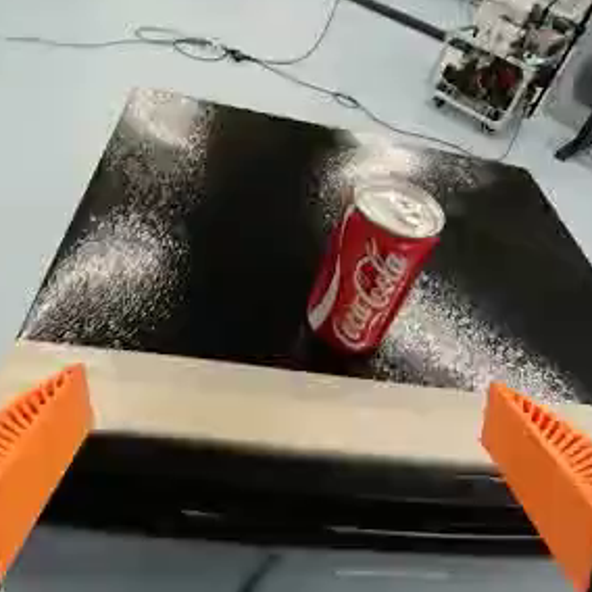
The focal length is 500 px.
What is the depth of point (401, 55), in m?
3.400
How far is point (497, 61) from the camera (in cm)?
268.7
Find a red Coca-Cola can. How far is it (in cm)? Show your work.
Location: (386, 234)
Edge pixels: (330, 244), (410, 284)
Span in pixels = √((410 - 330)² + (284 - 244)²) = 89 px
Physical span ≈ 5.6 cm
Distance from the camera = focal length · physical span / span in pixels = 500 · 5.6 / 89 = 31.5 cm
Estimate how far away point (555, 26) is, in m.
2.644
